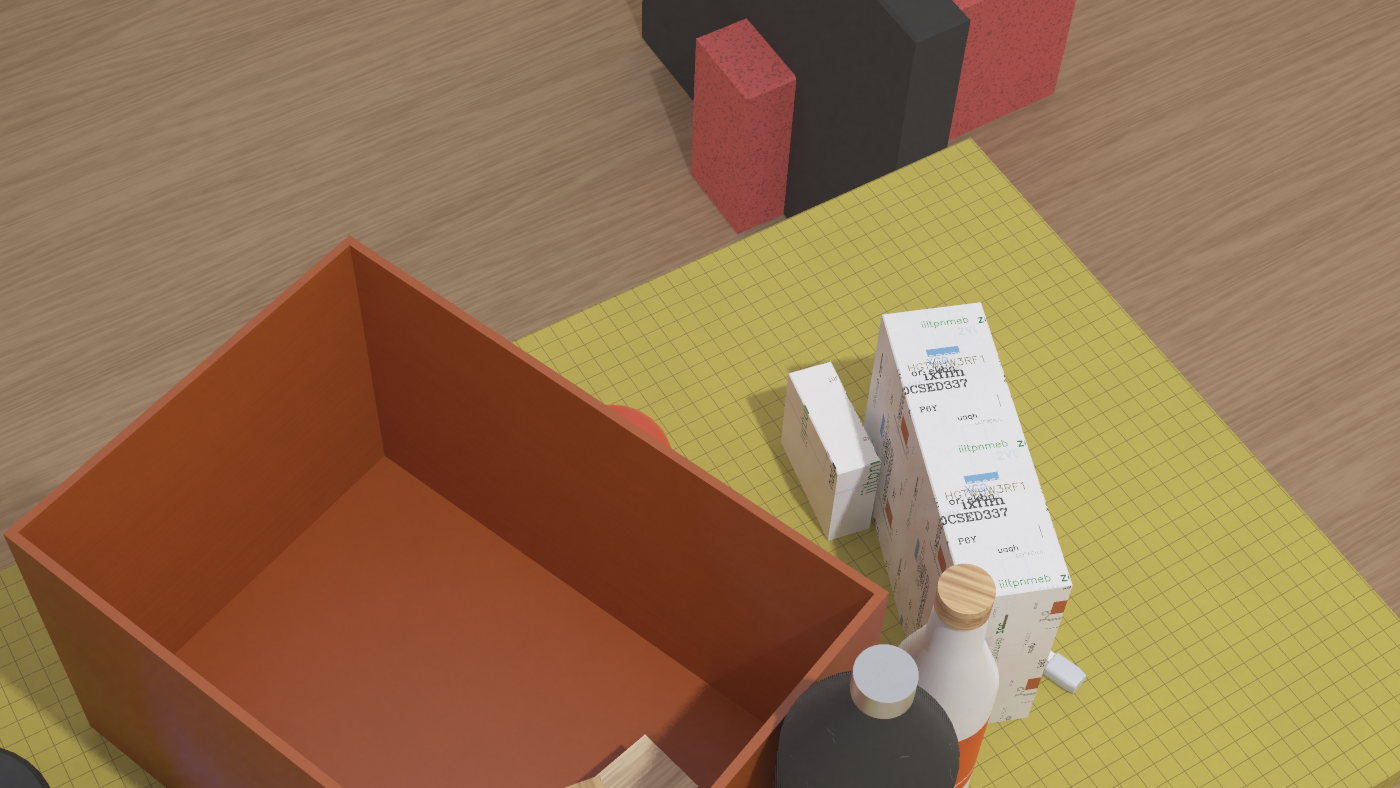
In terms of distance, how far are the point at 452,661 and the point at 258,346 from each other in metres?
0.24

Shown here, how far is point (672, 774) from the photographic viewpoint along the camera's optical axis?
3.985 ft

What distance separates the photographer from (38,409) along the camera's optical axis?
99.24 inches

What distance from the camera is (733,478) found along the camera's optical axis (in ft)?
4.55

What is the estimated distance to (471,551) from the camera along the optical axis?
134.6 centimetres

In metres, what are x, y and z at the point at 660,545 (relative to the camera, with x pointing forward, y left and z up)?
(1.210, 0.023, -0.087)

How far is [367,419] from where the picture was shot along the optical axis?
134.1 cm

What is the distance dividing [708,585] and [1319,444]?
153.6 cm

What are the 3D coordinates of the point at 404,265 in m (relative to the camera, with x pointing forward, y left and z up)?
(2.666, 0.375, 0.163)

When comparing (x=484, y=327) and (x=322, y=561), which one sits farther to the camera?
(x=322, y=561)

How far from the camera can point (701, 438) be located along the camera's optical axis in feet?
4.61

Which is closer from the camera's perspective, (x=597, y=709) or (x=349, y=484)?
(x=597, y=709)

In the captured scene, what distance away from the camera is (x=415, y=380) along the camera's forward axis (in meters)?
1.28

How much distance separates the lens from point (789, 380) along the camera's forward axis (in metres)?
1.34

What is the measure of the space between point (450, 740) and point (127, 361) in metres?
1.43

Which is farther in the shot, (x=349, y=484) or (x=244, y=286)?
(x=244, y=286)

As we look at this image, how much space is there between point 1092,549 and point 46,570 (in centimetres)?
65.5
